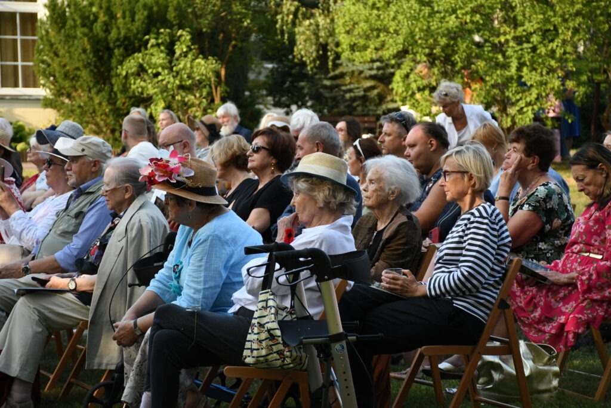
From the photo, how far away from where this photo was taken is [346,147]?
15.9 m

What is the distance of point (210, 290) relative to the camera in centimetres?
848

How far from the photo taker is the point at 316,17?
142ft

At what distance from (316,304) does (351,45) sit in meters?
31.6

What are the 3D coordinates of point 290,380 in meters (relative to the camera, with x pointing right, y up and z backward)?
(-0.07, -0.81, -7.57)

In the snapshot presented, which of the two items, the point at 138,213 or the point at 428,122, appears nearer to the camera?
the point at 138,213

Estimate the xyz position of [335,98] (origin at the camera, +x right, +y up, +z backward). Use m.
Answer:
(0.88, 3.14, -49.12)

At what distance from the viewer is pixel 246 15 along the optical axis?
39433 millimetres

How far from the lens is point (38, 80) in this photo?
40.9 metres

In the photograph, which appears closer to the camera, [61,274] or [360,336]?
[360,336]

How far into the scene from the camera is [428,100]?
33.9 m

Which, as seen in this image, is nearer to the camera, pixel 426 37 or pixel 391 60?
pixel 426 37

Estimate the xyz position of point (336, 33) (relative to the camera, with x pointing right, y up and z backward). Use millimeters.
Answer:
(755, 4100, -39808)

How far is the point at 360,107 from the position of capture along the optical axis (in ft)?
158

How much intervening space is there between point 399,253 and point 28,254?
449cm

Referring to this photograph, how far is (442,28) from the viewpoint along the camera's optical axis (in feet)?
108

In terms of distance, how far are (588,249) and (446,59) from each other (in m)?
25.3

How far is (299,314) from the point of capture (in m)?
7.27

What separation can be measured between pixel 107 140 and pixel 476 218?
27.0m

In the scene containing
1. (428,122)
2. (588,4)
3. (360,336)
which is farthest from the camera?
(588,4)

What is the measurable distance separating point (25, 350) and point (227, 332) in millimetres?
2717

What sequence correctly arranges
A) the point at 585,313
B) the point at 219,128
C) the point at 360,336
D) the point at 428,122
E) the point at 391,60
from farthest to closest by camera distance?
the point at 391,60, the point at 219,128, the point at 428,122, the point at 585,313, the point at 360,336

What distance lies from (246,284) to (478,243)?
1235 millimetres
